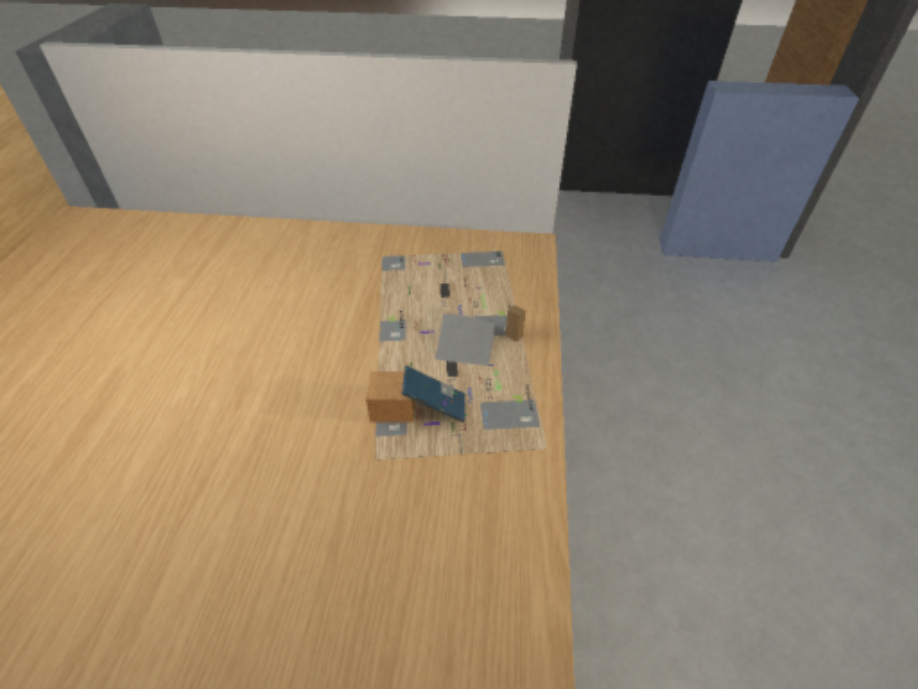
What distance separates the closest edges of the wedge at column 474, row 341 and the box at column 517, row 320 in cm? 2 centimeters
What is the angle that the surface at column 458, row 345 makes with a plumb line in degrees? 69°
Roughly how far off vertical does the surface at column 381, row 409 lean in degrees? 0°
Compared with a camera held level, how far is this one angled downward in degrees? 45°
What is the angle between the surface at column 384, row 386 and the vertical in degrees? 90°
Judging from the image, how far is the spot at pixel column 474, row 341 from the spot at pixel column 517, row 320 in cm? 8 centimeters
